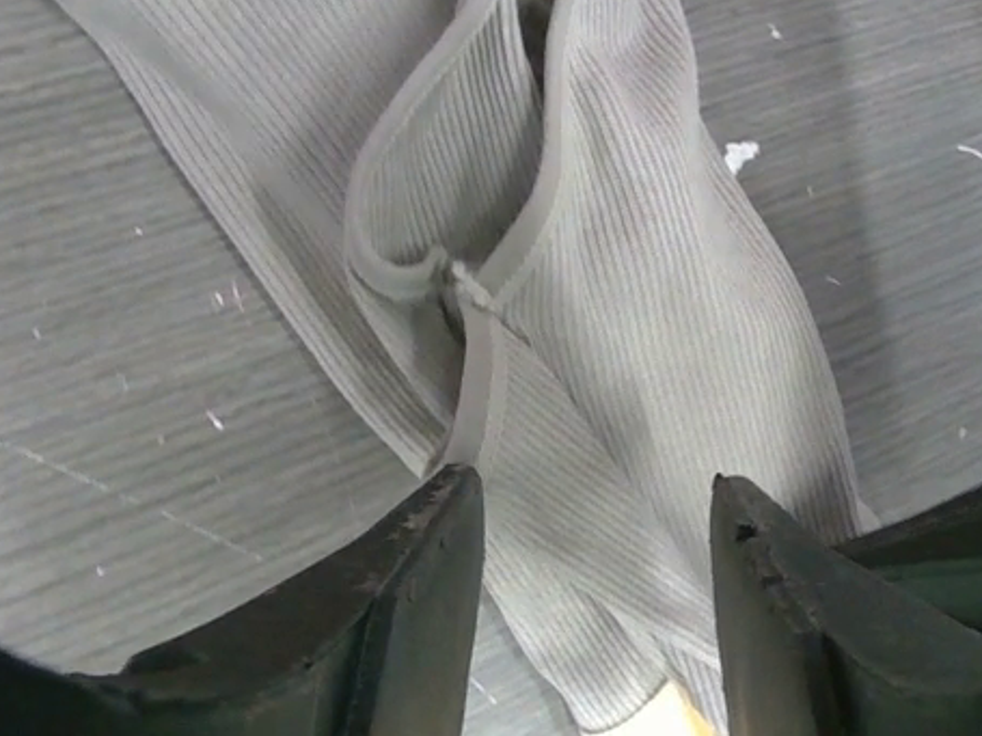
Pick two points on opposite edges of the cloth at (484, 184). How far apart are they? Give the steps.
Actual size ≈ 9.8 cm
Opposite edges: (293, 327), (688, 33)
Size in pixels = √((688 − 293)² + (327 − 33)²) = 492 px
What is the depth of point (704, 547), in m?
0.195
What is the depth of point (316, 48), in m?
0.155
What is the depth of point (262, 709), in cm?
5.1
